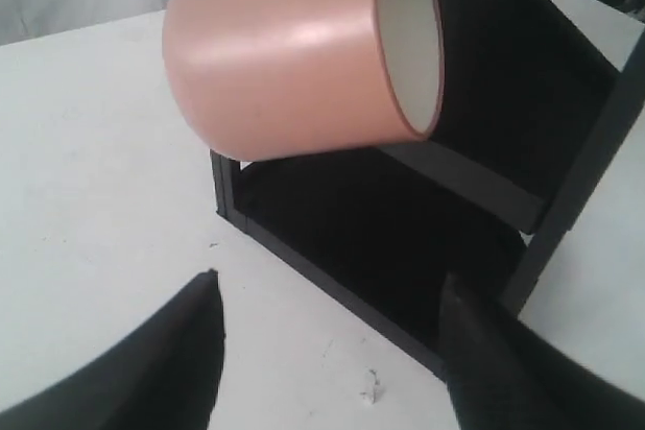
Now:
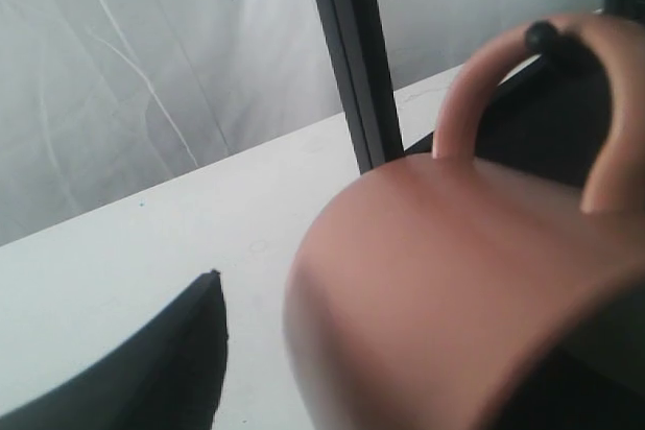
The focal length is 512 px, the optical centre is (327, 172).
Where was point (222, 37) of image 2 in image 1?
out of view
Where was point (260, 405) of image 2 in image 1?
[73, 234]
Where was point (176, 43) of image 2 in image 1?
out of view
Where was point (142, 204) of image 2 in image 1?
out of view
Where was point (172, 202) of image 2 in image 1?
out of view
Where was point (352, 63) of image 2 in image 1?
out of view
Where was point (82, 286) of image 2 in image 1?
out of view
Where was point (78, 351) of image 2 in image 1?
out of view
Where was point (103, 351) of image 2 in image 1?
out of view
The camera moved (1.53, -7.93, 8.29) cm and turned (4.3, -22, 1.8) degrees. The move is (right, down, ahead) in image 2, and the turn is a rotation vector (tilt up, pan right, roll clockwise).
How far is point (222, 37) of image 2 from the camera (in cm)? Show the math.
Match in image 1: out of view, so can't triangulate
Depth by eye ≈ 64.9 cm
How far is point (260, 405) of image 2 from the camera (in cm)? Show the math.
Match in image 1: (73, 234)
Lens distortion: small
Corrected for the turn = (73, 234) rotated by (-4.3, 22, -1.8) degrees = (289, 270)
Disparity in y = 270 − 405 = -135 px
Pixels from centre = 270 − 172 = 98 px
Depth = (focal length × move down − pixels from centre × move ahead) ÷ disparity = (512 × (-7.93) − 98 × 8.29) ÷ (-135) = (-4060.16 − 812.42) ÷ (-135) = -4872.58 ÷ (-135) = 36.1 cm
